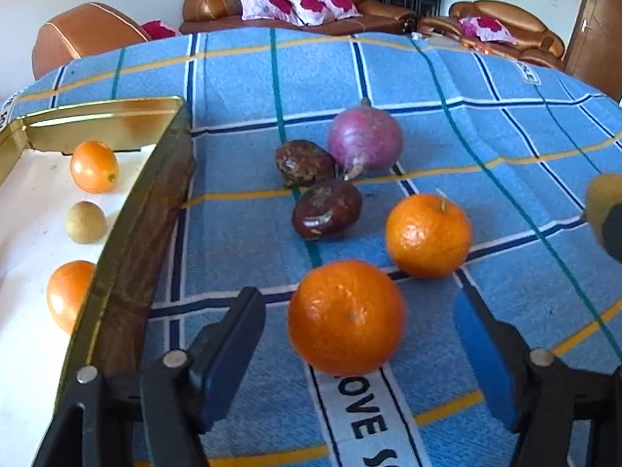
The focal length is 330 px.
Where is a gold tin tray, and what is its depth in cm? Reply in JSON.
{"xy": [106, 339], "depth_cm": 9.0}
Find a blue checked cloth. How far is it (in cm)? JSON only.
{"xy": [510, 139], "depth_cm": 29.7}
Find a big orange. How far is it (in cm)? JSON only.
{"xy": [346, 309], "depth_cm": 11.4}
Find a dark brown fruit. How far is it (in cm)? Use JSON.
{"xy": [331, 205], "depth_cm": 16.9}
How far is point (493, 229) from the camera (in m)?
0.21
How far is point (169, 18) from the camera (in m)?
1.87
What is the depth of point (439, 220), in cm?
15.8
